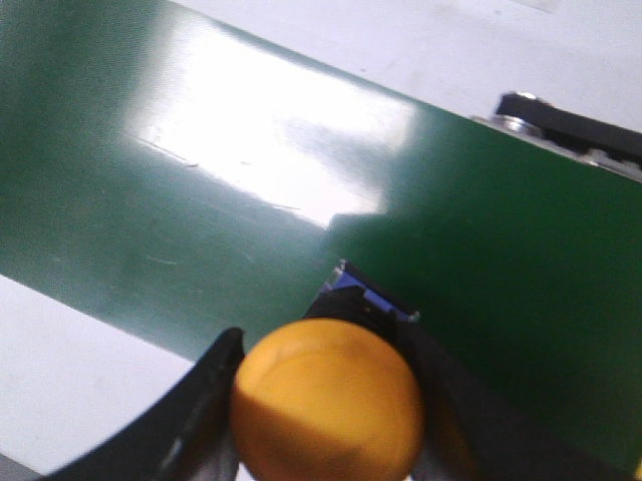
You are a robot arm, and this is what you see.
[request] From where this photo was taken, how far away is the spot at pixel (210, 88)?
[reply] 0.223 meters
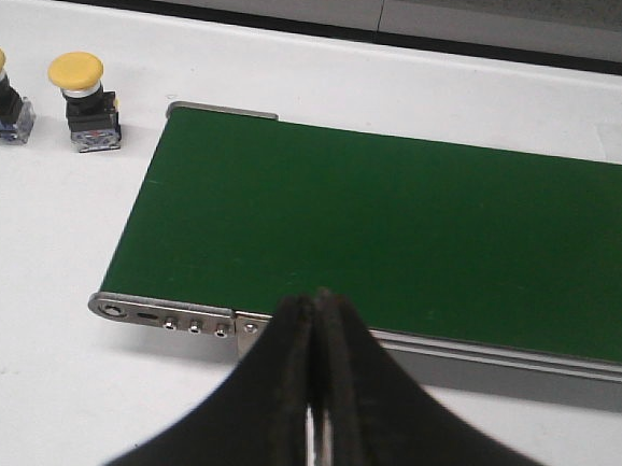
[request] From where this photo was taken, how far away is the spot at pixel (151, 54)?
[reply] 0.508 meters
